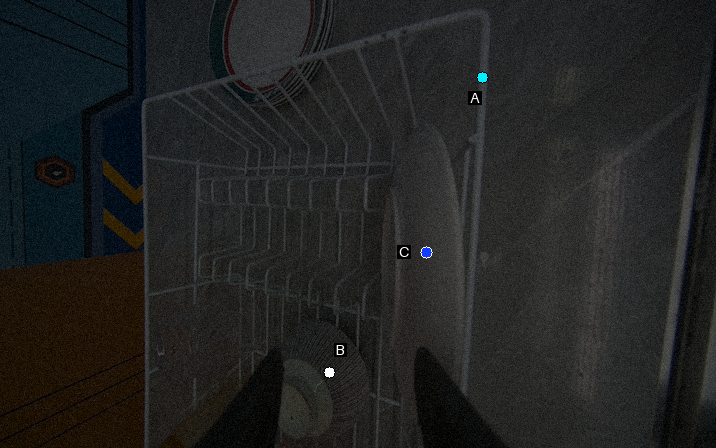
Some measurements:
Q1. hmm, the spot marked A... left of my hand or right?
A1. Right.

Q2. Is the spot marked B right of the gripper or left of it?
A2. Left.

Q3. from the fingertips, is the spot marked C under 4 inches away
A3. Yes.

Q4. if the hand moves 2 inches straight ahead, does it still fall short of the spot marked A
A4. Yes.

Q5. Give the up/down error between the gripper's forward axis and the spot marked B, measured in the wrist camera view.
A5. Down: 5.5 inches.

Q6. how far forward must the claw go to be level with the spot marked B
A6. 3.6 inches.

